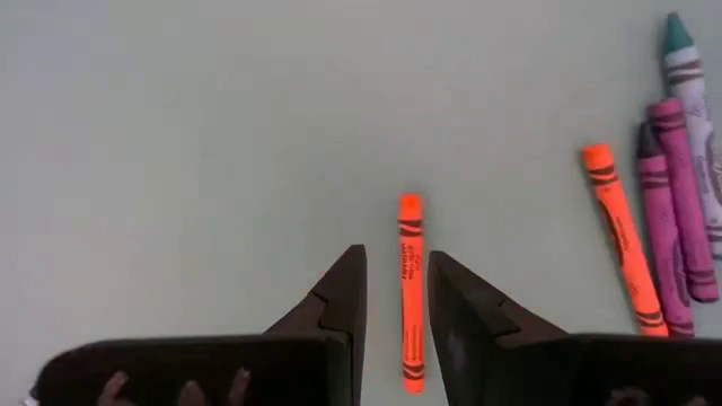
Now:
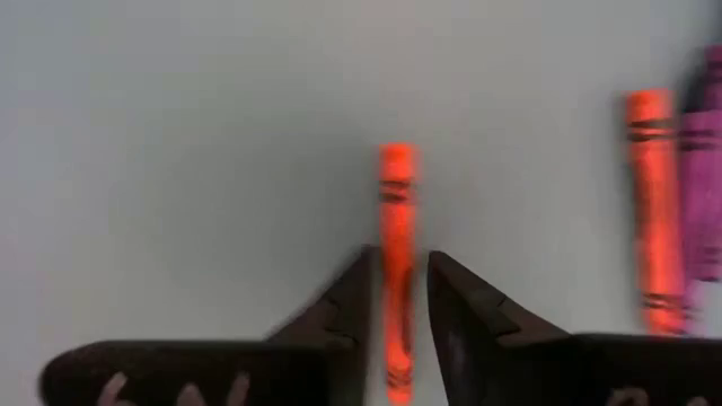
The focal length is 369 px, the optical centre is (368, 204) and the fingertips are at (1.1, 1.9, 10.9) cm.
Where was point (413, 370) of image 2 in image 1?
[424, 368]
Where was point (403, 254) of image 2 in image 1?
[418, 278]
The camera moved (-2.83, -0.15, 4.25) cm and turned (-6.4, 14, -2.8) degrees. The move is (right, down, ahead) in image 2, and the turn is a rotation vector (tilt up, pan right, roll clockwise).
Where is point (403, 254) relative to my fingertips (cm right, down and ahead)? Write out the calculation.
Same point in image 1: (418, 278)
Lens distortion: small
With the camera's turn undone = (418, 278) rotated by (6.4, -14, 2.8) degrees = (325, 236)
Parallax in x = 325 - 403 = -78 px
Pixels from centre = 325 - 368 = -43 px
Depth = (focal length * move right - pixels from centre * move ahead) / parallax = (369 * (-2.83) - (-43) * 4.25) / (-78) = (-1044.27 - (-182.75)) / (-78) = -861.52 / (-78) = 11.0 cm
Right of the camera = (x - centre x) * depth / focal length = (403 - 368) * 11.0 / 369 = 1.0 cm
Down from the camera = (y - centre y) * depth / focal length = (254 - 204) * 11.0 / 369 = 1.5 cm
Offset = (right, down, depth) - fingertips = (1.0, 1.5, 11.0) - (1.1, 1.9, 10.9) = (-0.1, -0.4, 0.1) cm
Between the fingers? yes
